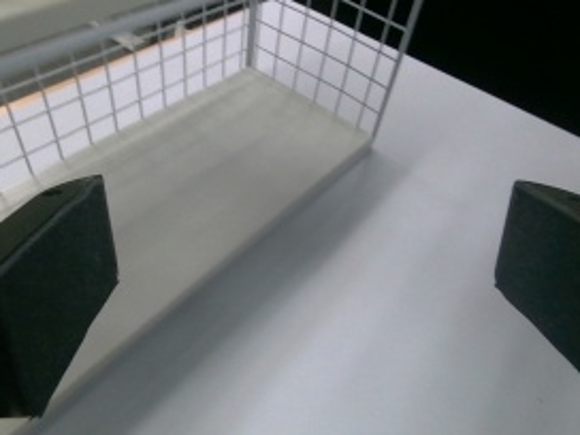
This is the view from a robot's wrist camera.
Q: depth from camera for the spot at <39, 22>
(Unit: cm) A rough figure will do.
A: 13 centimetres
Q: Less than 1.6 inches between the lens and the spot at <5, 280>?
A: no
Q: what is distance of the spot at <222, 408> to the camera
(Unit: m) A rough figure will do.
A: 0.26 metres
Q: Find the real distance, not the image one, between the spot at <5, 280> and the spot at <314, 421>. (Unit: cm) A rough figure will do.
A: 23 centimetres
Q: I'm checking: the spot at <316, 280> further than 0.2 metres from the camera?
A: yes
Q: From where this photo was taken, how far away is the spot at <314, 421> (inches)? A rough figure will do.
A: 10 inches
